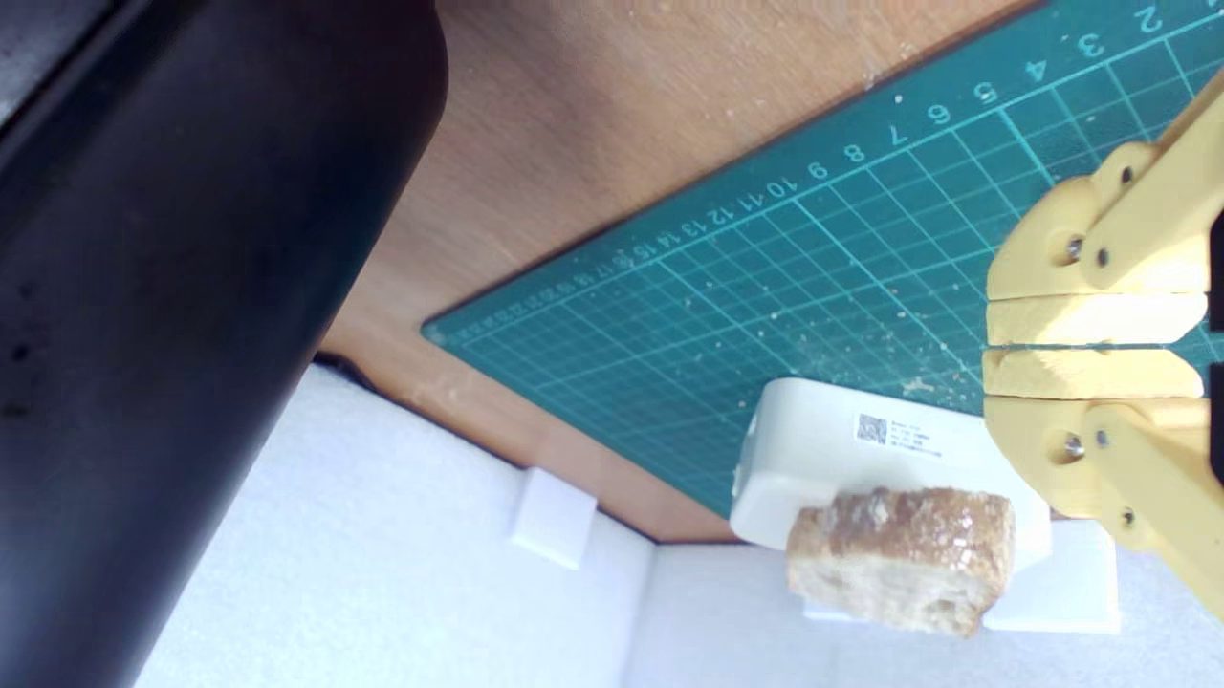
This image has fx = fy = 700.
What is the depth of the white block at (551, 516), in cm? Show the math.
Actual span ≈ 6.6 cm
Opposite edges: (540, 555), (563, 481)
Span in pixels = sqrt((563 - 540)^2 + (555 - 481)^2) = 77 px
Depth = focal length * actual span / span in pixels = 700 * 6.6 / 77 = 60.0 cm
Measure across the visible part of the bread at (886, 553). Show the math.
Actual span ≈ 10.2 cm
Opposite edges: (788, 542), (1010, 568)
Span in pixels = sqrt((1010 - 788)^2 + (568 - 542)^2) = 224 px
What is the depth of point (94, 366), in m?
0.122
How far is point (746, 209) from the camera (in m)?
0.277
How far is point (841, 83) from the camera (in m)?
0.222
